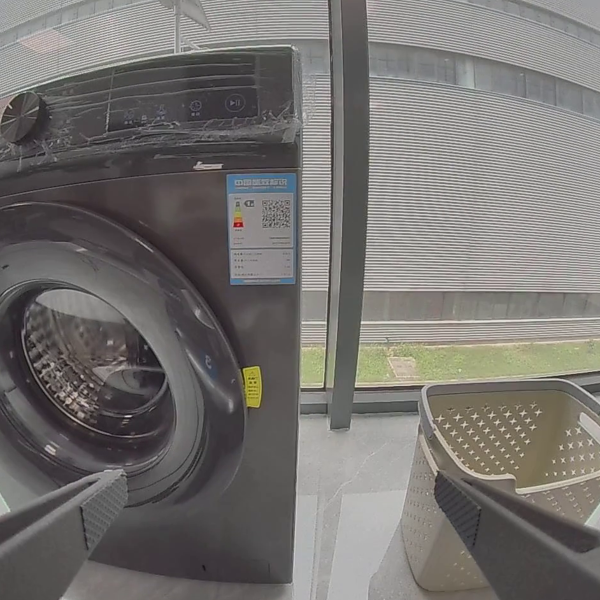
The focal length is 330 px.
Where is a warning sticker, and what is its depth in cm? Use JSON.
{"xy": [260, 211], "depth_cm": 31.4}
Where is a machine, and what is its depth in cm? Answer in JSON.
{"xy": [103, 232], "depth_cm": 32.5}
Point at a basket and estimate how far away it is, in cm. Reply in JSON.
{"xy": [545, 442], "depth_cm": 58.6}
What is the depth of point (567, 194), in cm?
82.6
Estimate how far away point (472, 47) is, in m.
0.70
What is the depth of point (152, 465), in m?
0.43
